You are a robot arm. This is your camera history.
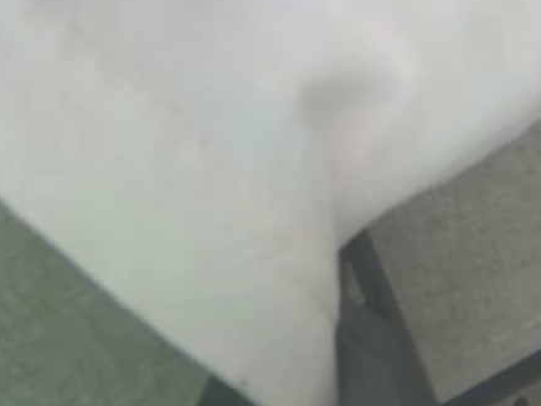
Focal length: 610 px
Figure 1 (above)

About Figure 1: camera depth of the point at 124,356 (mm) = 96
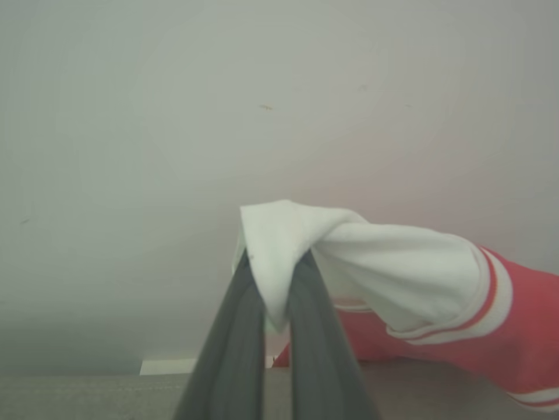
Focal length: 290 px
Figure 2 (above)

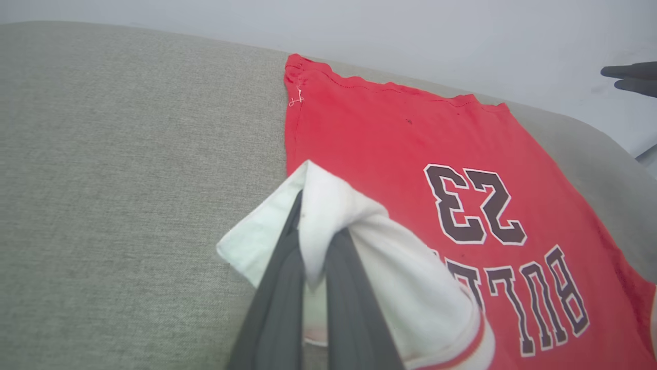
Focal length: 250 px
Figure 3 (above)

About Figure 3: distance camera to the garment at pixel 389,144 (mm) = 263
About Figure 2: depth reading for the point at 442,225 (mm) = 303
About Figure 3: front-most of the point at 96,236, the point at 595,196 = point at 96,236
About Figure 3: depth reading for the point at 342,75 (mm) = 347
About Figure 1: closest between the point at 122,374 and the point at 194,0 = point at 194,0
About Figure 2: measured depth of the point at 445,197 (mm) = 285
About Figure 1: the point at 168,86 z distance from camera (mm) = 76
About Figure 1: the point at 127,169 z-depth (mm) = 81
